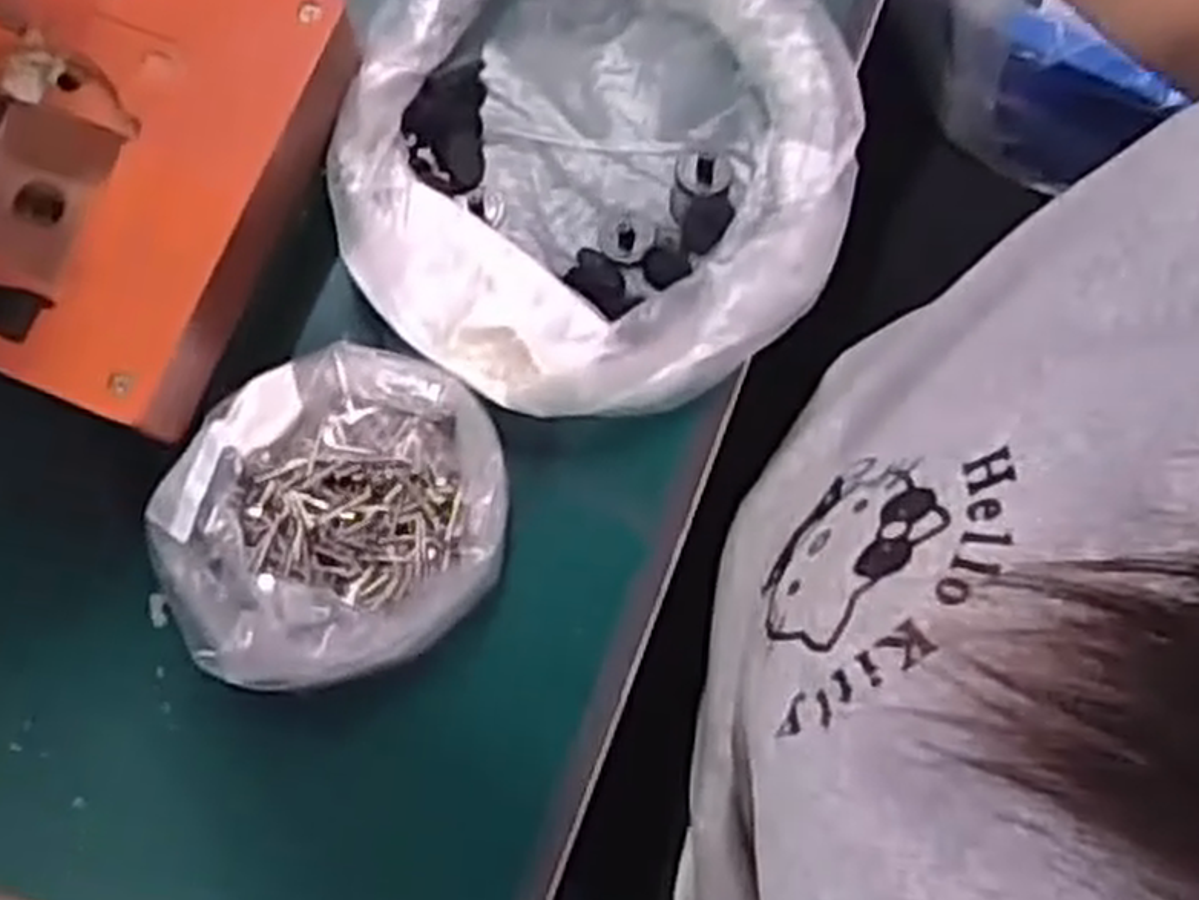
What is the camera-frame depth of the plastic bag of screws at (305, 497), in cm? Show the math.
Edge pixels: (146, 518), (507, 518)
Actual size parallel to the image plane ≈ 11.9 cm
Size in pixels = 507 − 146 = 361 px
Focal length ≈ 1210 px
Depth = focal length × actual size ÷ size in pixels = 1210 × 11.9 ÷ 361 = 39.9 cm
